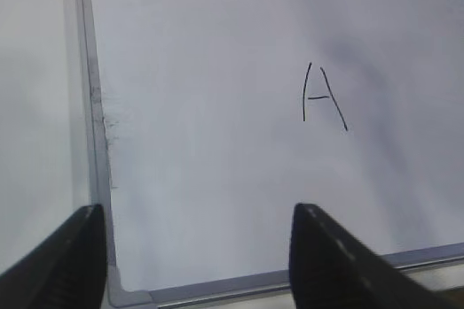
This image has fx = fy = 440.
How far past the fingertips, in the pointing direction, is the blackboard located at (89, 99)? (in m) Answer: approximately 0.326 m
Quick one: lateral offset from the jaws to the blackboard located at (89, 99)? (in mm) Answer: 109 mm to the left
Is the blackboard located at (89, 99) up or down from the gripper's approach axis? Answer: down
